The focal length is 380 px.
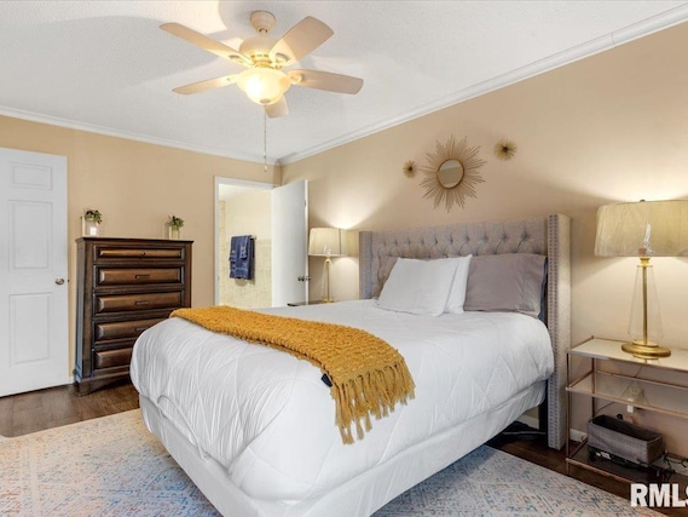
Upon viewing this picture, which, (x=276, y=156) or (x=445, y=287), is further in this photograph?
(x=276, y=156)

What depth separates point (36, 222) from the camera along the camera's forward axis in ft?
11.1

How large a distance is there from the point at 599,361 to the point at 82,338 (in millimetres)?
3934

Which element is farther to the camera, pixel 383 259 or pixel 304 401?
pixel 383 259

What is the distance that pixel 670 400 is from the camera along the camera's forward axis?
2.02 m

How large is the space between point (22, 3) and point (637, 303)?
11.7ft

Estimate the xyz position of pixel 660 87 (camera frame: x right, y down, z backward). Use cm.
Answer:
(173, -93, -212)

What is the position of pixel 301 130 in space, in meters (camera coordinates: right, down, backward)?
(-0.43, -1.29, -3.89)

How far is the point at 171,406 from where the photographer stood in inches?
69.2

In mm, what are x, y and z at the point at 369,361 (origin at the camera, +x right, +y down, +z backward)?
(91, 370, -1387)

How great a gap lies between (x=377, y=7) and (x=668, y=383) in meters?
2.50

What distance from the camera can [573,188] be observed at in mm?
2451

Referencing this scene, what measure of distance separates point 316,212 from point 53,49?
9.08 feet

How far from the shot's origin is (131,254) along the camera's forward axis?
3.52 metres

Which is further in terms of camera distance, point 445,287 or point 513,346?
point 445,287

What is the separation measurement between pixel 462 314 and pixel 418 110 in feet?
6.07

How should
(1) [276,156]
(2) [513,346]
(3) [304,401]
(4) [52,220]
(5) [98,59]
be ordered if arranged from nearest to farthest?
(3) [304,401], (2) [513,346], (5) [98,59], (4) [52,220], (1) [276,156]

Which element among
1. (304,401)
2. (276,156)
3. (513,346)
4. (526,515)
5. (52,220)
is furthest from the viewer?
(276,156)

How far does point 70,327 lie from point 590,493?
4140 millimetres

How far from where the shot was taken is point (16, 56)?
2430mm

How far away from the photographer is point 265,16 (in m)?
2.00

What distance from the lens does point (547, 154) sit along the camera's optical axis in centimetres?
257

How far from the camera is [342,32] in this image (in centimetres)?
219
